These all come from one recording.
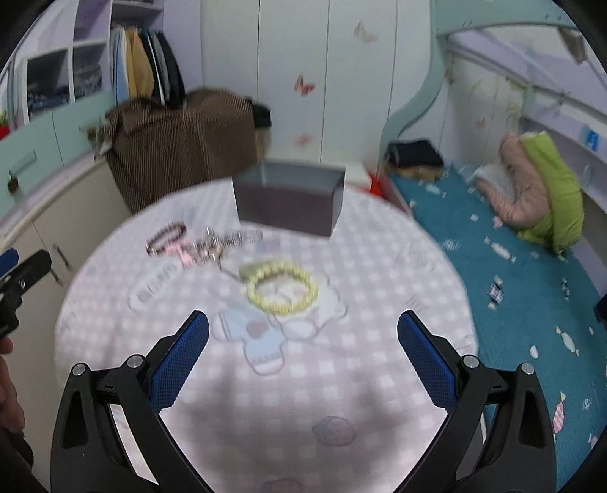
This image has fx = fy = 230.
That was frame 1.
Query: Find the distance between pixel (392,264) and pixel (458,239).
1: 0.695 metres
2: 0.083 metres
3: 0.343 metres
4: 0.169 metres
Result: 1: 0.695 metres
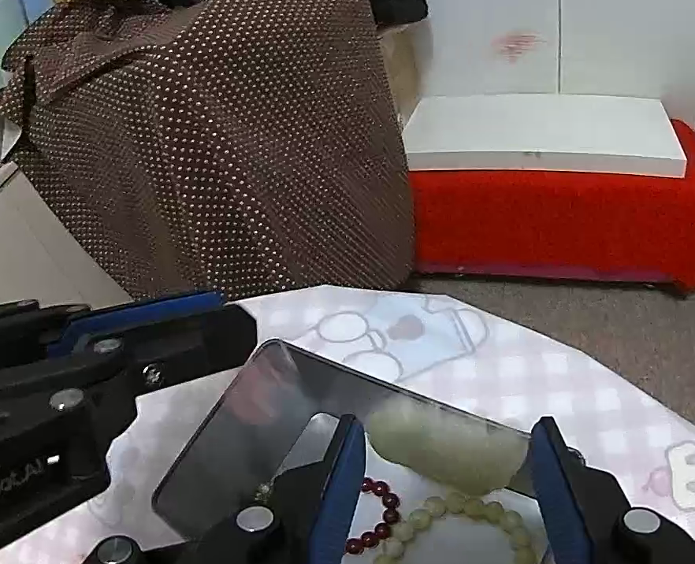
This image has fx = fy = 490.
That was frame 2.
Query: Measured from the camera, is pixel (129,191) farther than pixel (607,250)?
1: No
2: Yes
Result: 1: No
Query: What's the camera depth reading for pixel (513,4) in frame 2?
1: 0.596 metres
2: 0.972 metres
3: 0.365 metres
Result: 2: 0.972 metres
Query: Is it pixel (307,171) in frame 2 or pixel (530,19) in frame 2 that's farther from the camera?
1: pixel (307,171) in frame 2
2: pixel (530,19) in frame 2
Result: 2: pixel (530,19) in frame 2
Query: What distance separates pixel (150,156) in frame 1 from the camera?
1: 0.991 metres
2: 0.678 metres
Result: 2: 0.678 metres
